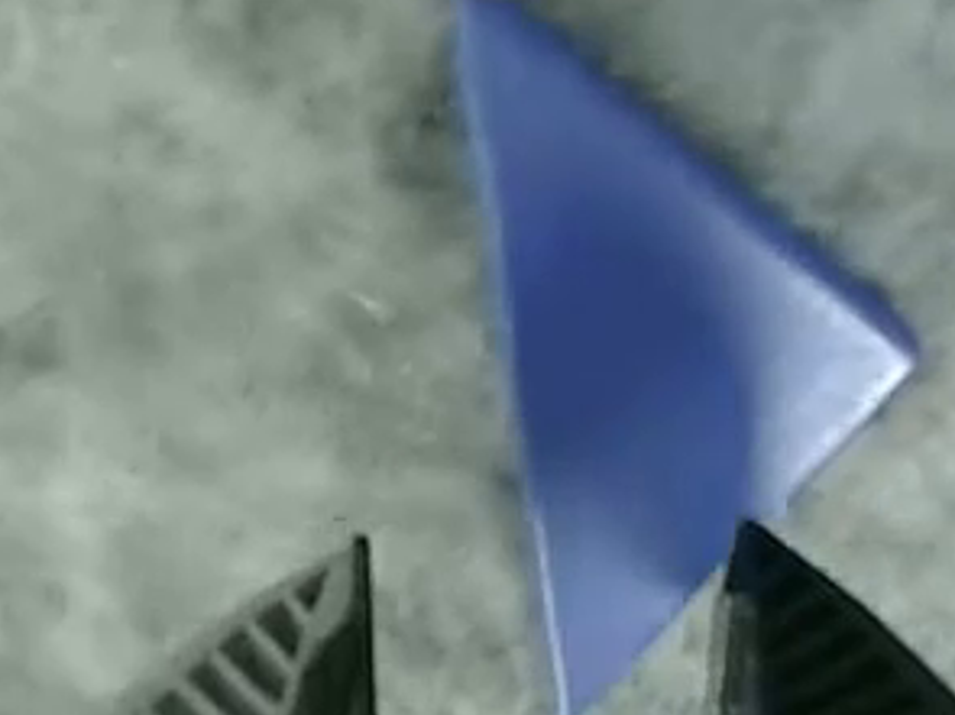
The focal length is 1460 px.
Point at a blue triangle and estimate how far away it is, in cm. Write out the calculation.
Position in the image: (642, 370)
Edge pixels: (505, 350), (875, 290)
Apparent span = sqrt((875 - 505)^2 + (350 - 290)^2) = 375 px
True span: about 3.0 cm
Distance = focal length * true span / apparent span = 1460 * 3.0 / 375 = 11.7 cm
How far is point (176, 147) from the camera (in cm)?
12.3
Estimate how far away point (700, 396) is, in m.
0.120
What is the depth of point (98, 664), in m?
0.142
